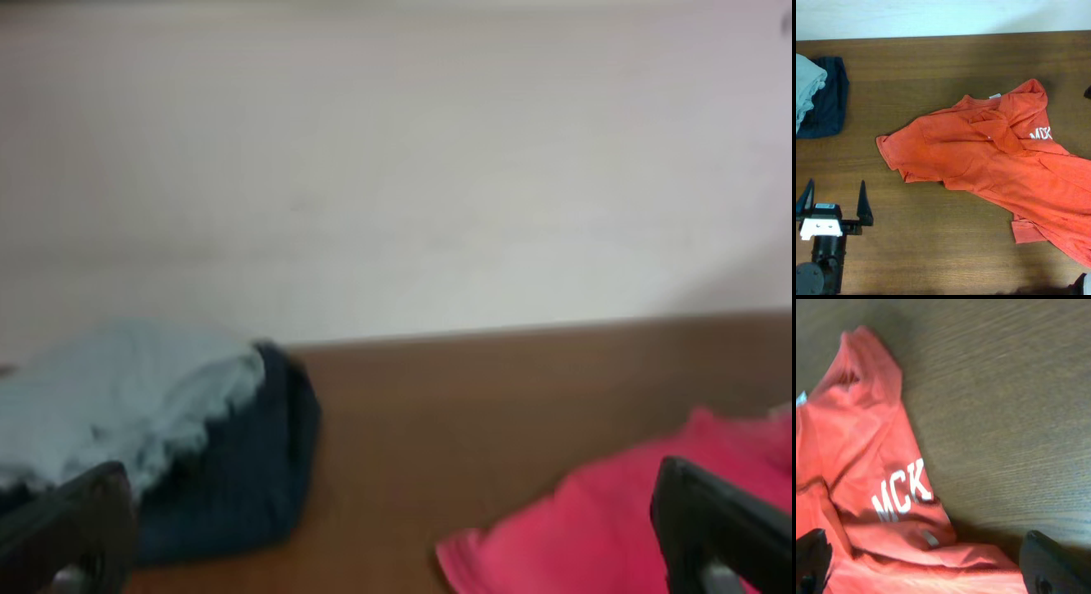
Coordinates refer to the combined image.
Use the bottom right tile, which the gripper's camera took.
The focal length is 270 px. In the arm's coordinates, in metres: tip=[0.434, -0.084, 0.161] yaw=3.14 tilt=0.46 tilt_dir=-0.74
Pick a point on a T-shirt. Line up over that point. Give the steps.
T-shirt: at (853, 455)
Where the gripper would land: (987, 462)
Error right in the image ≈ -0.134 m
Error up in the image ≈ 0.002 m
Image right, in the arm's axes = (cos(yaw), sin(yaw)) = (cos(3.14), sin(3.14)) = (-1.000, 0.002)
Image up, in the arm's axes = (-sin(yaw), cos(yaw)) = (-0.002, -1.000)
Move = error right · image right + error up · image up = -0.134 · (-1.000, 0.002) + 0.002 · (-0.002, -1.000) = (0.134, -0.002) m
New position = tip + move = (0.434, -0.084) + (0.134, -0.002) = (0.568, -0.086) m
Length of the move = √(0.134² + (-0.002)²) = 0.134 m
Lined up before moving (within 0.02 m)? 0.134 ≥ 0.02, so no
